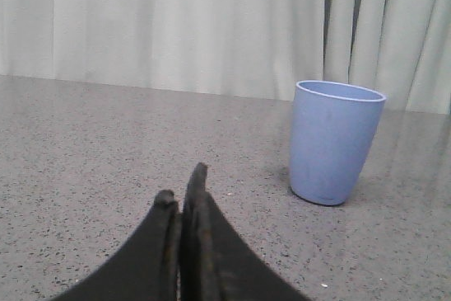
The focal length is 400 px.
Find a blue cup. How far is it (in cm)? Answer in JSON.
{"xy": [334, 115], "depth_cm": 34.3}
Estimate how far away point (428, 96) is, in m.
0.82
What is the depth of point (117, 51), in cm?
75.8
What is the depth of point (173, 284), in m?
0.08
